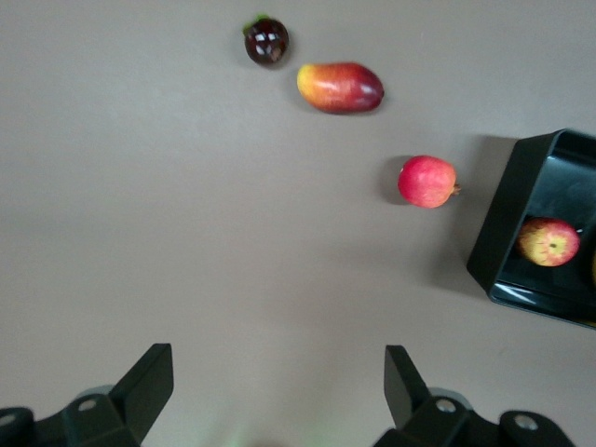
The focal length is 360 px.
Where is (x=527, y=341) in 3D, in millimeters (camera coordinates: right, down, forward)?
(394, 198, 622)

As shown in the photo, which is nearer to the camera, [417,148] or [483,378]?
[417,148]

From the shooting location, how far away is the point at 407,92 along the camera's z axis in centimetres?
53.1

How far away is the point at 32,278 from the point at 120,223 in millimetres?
198

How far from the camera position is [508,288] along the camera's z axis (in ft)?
1.960

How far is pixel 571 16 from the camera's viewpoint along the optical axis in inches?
19.73

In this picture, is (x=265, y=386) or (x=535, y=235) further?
(x=265, y=386)

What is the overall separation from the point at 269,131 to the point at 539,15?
0.414m

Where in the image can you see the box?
(521, 233)

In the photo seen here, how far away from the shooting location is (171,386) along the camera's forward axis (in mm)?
150

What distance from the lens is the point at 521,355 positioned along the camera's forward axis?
629 mm

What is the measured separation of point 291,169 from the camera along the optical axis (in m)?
0.563

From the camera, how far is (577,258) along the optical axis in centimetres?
58.4

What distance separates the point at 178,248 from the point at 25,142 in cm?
29.0

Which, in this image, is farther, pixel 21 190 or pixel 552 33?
pixel 21 190

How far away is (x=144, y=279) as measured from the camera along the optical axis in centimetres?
61.7

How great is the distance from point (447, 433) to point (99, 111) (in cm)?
62.2

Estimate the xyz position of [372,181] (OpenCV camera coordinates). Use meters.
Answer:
(0.112, -0.072, 0.564)
